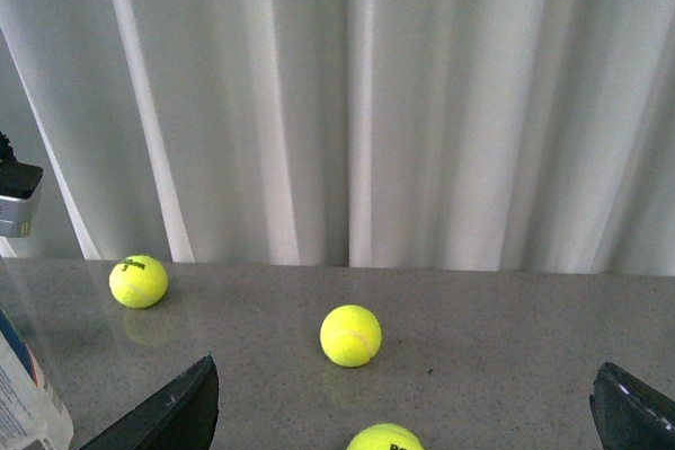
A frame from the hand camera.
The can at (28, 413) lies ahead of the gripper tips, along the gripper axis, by 15.5 centimeters.
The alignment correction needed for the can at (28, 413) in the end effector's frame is 25.4 centimeters to the left and 18.5 centimeters down.
